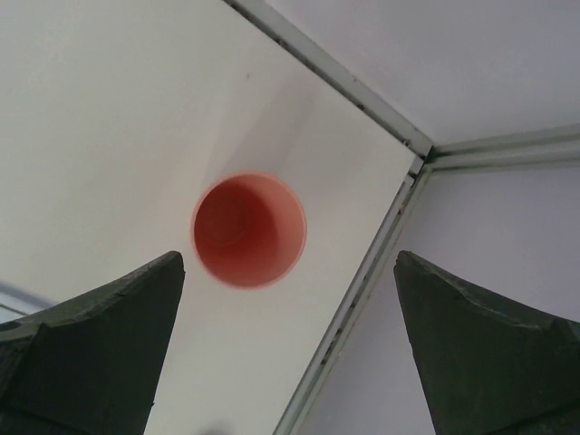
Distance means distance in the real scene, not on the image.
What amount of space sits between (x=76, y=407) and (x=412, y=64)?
1.296 ft

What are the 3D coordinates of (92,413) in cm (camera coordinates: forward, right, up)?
(8.1, -4.6, -4.5)

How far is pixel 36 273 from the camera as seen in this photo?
32.1 centimetres

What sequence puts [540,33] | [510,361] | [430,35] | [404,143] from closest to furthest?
[510,361], [540,33], [430,35], [404,143]

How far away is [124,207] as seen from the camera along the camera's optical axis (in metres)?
0.345

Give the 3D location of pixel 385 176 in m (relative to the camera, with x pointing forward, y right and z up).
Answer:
(0.455, 0.119, 0.053)

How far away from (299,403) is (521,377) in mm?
426

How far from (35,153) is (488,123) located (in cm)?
46.2

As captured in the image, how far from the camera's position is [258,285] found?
0.869 ft

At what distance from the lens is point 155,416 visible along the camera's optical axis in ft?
1.204

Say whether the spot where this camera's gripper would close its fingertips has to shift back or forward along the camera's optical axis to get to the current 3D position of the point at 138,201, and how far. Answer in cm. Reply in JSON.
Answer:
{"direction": "forward", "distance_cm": 20.0}

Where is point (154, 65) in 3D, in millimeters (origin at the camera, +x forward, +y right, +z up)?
(351, -138, 151)

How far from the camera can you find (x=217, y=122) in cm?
37.5

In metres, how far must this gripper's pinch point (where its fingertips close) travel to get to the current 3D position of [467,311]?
0.076

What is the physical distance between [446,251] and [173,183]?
1.033ft

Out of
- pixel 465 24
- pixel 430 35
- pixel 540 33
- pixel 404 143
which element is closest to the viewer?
pixel 540 33

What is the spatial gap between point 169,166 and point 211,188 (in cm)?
13.0

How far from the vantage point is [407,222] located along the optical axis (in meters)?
0.489

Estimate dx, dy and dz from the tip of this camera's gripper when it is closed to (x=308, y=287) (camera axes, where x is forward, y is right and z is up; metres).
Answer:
(0.275, 0.021, -0.067)

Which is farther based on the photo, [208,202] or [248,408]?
[248,408]

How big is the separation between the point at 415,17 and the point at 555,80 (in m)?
0.130

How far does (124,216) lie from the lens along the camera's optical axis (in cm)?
34.5

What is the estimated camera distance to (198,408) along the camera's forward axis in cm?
38.3

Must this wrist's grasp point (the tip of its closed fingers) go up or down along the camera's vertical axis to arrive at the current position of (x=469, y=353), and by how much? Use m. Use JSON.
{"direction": "down", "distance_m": 0.017}

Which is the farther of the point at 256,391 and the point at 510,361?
the point at 256,391

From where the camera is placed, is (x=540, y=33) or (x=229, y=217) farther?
(x=229, y=217)

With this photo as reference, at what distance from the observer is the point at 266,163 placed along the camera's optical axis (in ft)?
1.296
